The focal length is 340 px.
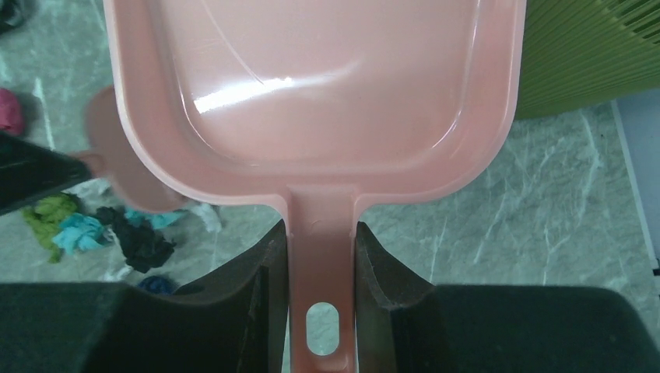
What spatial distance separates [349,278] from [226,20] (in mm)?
109

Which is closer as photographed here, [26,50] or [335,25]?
[335,25]

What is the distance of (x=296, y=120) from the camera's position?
0.463 feet

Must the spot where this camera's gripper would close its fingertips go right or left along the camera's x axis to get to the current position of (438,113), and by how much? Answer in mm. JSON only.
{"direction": "right", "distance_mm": 50}

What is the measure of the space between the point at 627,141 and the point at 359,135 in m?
0.39

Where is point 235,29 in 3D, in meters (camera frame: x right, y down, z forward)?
(-0.039, -0.060, 0.130)

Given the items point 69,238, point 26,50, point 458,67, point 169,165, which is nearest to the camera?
point 169,165

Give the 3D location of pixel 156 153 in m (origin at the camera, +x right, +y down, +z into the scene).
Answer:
(-0.064, -0.011, 0.120)

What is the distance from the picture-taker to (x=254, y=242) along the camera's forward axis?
0.35 m

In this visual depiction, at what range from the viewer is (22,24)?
35.3 cm

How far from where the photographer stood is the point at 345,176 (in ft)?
0.45

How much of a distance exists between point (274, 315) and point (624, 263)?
0.43 m

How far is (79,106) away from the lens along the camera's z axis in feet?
1.16

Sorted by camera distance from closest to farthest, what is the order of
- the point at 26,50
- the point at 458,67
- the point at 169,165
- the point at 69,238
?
the point at 169,165 < the point at 458,67 < the point at 69,238 < the point at 26,50

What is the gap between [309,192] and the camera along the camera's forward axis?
124mm

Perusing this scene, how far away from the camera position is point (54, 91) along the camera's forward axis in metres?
0.35

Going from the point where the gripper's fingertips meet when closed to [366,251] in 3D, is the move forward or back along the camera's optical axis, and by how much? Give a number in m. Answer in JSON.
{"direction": "back", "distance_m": 0.045}

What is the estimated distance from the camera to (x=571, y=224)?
36.4cm

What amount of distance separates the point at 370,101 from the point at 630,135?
385mm

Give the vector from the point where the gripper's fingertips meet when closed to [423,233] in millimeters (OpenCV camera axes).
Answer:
(98, 33, 209)

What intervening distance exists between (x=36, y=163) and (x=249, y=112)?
0.596ft

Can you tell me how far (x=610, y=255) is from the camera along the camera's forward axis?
0.36 meters

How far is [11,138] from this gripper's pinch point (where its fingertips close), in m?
0.21

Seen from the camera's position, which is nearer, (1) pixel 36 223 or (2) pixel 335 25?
(2) pixel 335 25

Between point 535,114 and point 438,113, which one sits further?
point 535,114

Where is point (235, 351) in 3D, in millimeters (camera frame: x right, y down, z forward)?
(-19, 31, 62)

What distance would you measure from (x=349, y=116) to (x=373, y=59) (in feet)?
0.08
